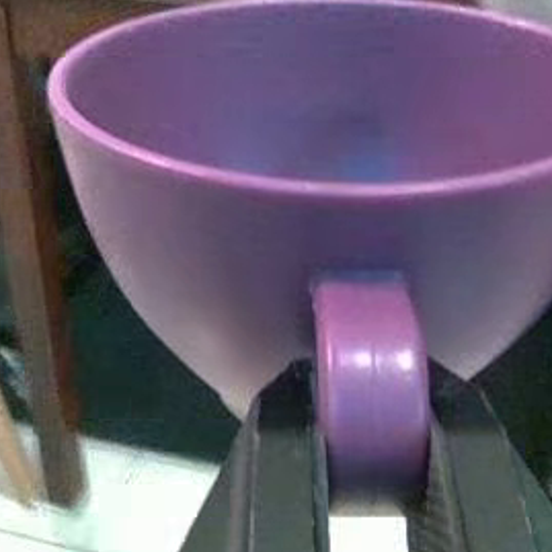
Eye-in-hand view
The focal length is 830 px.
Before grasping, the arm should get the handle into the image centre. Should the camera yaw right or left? Right
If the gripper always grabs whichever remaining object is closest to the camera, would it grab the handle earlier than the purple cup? Yes
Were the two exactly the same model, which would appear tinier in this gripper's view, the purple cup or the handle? The purple cup
